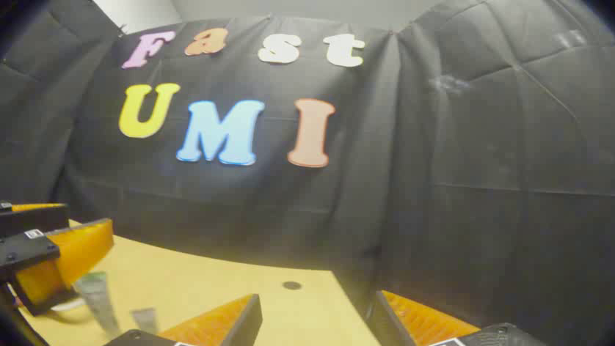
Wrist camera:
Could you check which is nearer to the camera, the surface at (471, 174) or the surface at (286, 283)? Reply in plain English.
Of the surface at (471, 174) and the surface at (286, 283), the one in front from the camera's view is the surface at (471, 174).
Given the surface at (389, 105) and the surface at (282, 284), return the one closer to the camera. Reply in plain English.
When the surface at (389, 105) and the surface at (282, 284) are compared by distance to the camera, the closer is the surface at (282, 284).
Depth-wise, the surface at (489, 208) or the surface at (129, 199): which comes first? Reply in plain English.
Between the surface at (129, 199) and the surface at (489, 208), the nearer to the camera turns out to be the surface at (489, 208).
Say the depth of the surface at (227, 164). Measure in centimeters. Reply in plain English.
In camera coordinates, the surface at (227, 164) has a depth of 86.5 centimeters.
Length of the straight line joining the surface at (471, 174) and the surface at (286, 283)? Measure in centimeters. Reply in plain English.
Measured in 3D, the distance from the surface at (471, 174) to the surface at (286, 283) is 62.3 centimeters.
